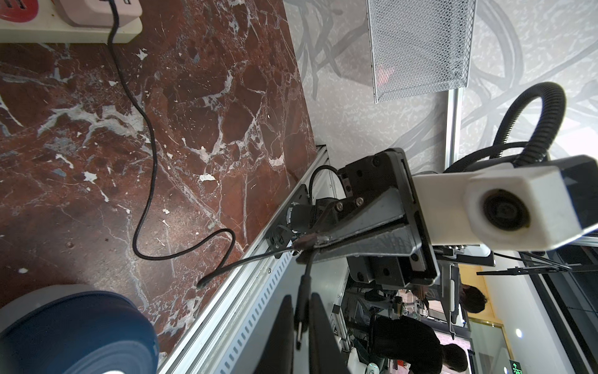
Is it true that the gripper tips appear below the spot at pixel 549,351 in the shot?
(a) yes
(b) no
b
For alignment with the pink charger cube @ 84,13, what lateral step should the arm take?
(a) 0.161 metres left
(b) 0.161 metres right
a
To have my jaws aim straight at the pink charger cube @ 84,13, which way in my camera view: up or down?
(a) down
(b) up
b
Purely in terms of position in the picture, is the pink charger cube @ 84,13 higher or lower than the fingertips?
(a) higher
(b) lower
a
